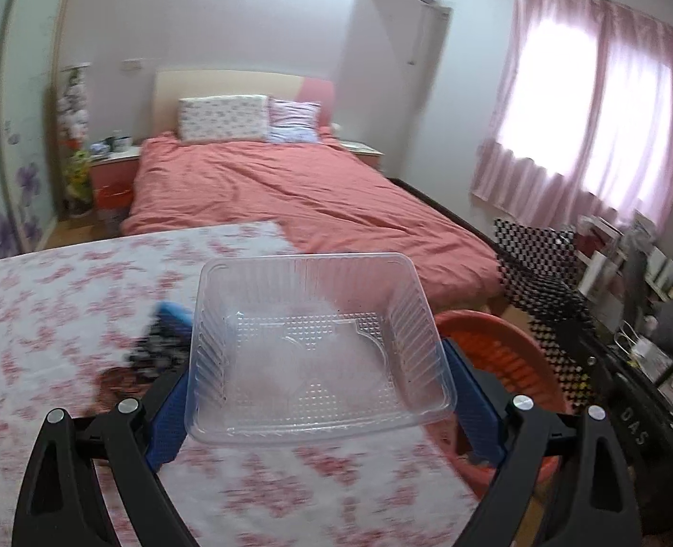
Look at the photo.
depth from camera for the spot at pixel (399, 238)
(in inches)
44.6 in.

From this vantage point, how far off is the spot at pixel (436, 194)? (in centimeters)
297.2 cm.

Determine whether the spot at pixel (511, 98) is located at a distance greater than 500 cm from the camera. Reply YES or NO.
NO.

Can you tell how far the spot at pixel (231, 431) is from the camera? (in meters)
0.086 m.

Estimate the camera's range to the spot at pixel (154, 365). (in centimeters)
21.1 cm.

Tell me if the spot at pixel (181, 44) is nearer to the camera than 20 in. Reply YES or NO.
NO.

